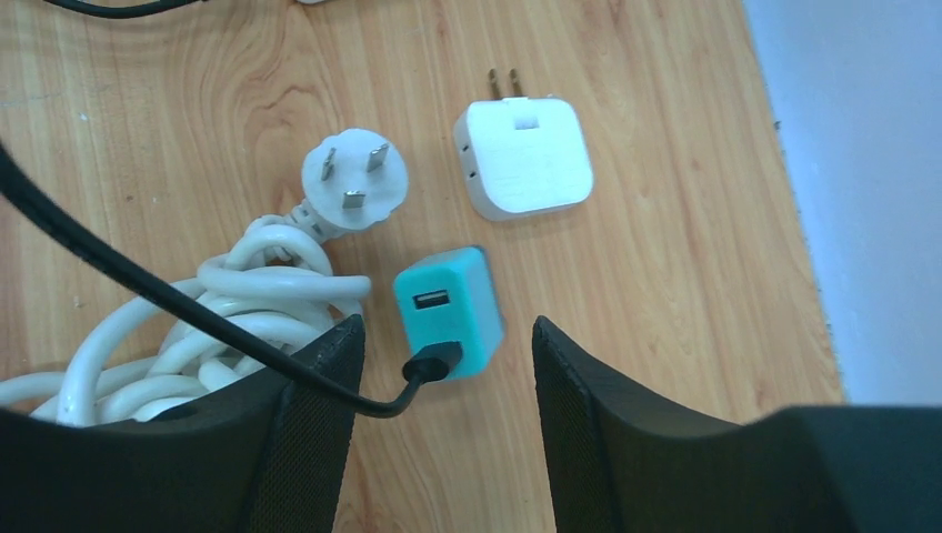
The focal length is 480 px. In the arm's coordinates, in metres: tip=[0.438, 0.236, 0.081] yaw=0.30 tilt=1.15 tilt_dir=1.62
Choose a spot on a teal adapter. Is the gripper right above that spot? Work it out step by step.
Teal adapter: at (446, 294)
Spot straight below the gripper: (444, 327)
Error right in the picture ≈ -0.001 m
Error up in the picture ≈ 0.010 m
Picture right, in the arm's axes = (cos(yaw), sin(yaw)) = (cos(0.30), sin(0.30)) = (0.955, 0.296)
Picture up, in the arm's axes = (-sin(yaw), cos(yaw)) = (-0.296, 0.955)
Move = error right · picture right + error up · picture up = -0.001 · (0.955, 0.296) + 0.010 · (-0.296, 0.955) = (-0.004, 0.009) m
Goal = tip + move = (0.438, 0.236) + (-0.004, 0.009) = (0.434, 0.245) m
Distance to move = √((-0.004)² + 0.009²) = 0.010 m
Lined up (within 0.02 m)? 0.010 < 0.02, so yes
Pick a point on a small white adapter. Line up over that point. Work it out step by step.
Small white adapter: at (354, 178)
Spot straight below the gripper: (444, 327)
Error right in the picture ≈ -0.029 m
Error up in the picture ≈ 0.049 m
Picture right, in the arm's axes = (cos(yaw), sin(yaw)) = (cos(0.30), sin(0.30)) = (0.955, 0.296)
Picture up, in the arm's axes = (-sin(yaw), cos(yaw)) = (-0.296, 0.955)
Move = error right · picture right + error up · picture up = -0.029 · (0.955, 0.296) + 0.049 · (-0.296, 0.955) = (-0.042, 0.038) m
Goal = tip + move = (0.438, 0.236) + (-0.042, 0.038) = (0.396, 0.274) m
Distance to move = √((-0.042)² + 0.038²) = 0.057 m
Already lined up (within 0.02 m)? 0.057 ≥ 0.02, so no
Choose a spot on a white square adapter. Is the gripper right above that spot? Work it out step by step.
White square adapter: at (518, 132)
Spot straight below the gripper: (444, 327)
Error right in the picture ≈ 0.053 m
Error up in the picture ≈ 0.096 m
Picture right, in the arm's axes = (cos(yaw), sin(yaw)) = (cos(0.30), sin(0.30)) = (0.955, 0.296)
Picture up, in the arm's axes = (-sin(yaw), cos(yaw)) = (-0.296, 0.955)
Move = error right · picture right + error up · picture up = 0.053 · (0.955, 0.296) + 0.096 · (-0.296, 0.955) = (0.022, 0.107) m
Goal = tip + move = (0.438, 0.236) + (0.022, 0.107) = (0.460, 0.343) m
Distance to move = √(0.022² + 0.107²) = 0.109 m
Lined up (within 0.02 m)? 0.109 ≥ 0.02, so no
